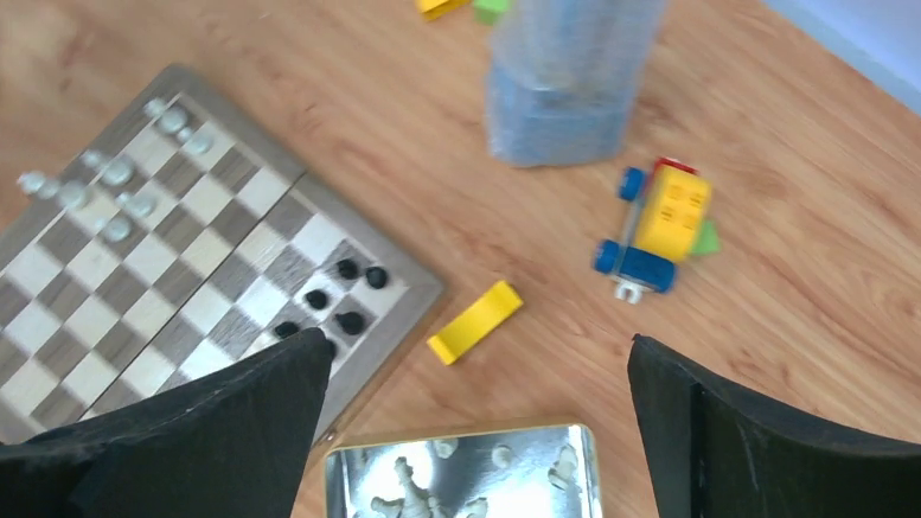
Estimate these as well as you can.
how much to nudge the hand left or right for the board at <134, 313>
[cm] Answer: Left by 26.7 centimeters
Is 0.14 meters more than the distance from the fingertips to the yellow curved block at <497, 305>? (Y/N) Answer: N
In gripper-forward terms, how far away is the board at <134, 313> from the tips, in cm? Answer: 14.1 centimeters
